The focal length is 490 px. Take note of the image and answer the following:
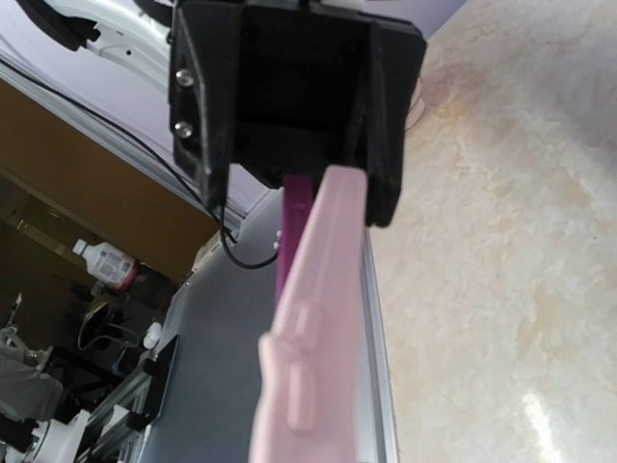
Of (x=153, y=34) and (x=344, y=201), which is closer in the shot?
(x=344, y=201)

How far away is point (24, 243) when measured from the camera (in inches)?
218.15

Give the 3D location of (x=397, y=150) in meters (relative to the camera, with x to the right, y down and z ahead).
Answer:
(0.027, -0.023, 0.138)

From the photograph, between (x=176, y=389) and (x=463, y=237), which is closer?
(x=463, y=237)

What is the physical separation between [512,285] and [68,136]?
65.26 inches

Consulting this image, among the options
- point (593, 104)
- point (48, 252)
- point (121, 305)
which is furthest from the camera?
point (48, 252)

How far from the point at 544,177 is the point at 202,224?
160.0cm

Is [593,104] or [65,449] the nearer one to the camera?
[593,104]

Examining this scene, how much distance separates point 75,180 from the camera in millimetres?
1630

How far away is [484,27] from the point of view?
0.55 m

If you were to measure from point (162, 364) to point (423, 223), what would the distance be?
1.809 ft

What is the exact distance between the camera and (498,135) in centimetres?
41.3

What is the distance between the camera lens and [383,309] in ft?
1.37

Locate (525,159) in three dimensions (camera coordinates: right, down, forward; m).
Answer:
(0.176, -0.057, 0.367)

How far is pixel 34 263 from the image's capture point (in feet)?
18.12

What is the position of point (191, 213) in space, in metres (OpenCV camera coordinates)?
(-0.421, -0.068, 1.819)

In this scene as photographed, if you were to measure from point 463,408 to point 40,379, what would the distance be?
289.7 cm

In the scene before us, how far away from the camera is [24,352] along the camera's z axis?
9.401 feet

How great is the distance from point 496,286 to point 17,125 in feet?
5.54

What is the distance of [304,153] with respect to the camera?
0.20 metres

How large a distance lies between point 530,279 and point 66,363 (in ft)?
11.71

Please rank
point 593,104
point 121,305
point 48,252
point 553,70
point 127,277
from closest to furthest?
point 593,104 → point 553,70 → point 127,277 → point 121,305 → point 48,252

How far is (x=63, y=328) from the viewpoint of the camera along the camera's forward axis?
207.02 inches
